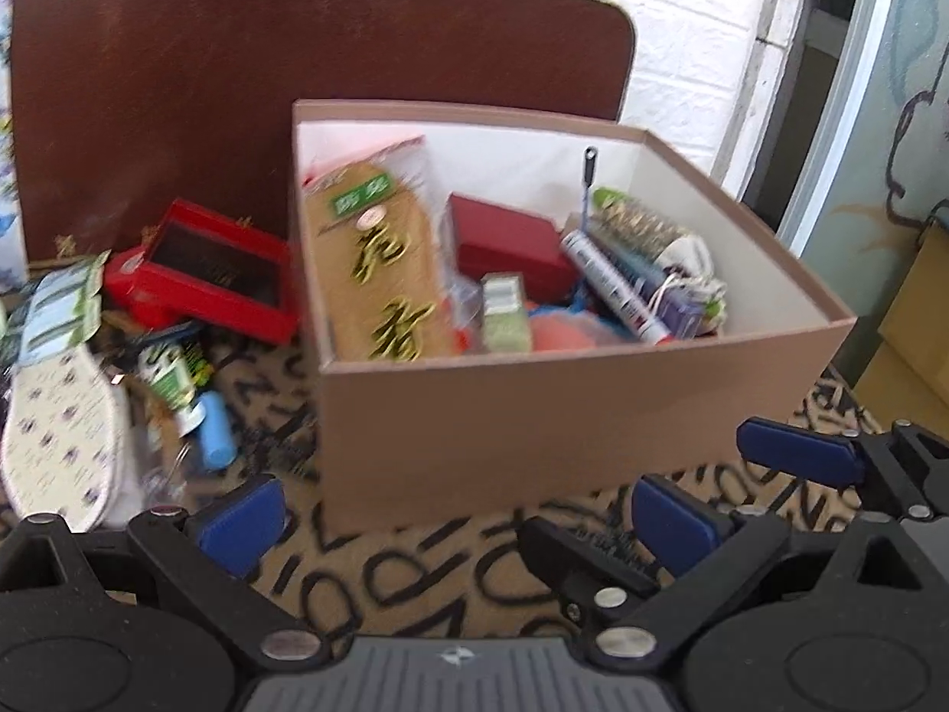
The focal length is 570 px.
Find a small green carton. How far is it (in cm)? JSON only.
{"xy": [506, 313], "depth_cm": 29.2}
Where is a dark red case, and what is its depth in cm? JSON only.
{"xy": [504, 244], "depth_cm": 35.9}
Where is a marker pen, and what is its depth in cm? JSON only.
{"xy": [615, 290], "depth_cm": 33.8}
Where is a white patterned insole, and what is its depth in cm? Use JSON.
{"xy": [64, 436], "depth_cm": 24.6}
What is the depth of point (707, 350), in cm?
23.9
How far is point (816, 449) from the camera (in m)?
0.179
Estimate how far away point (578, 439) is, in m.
0.259
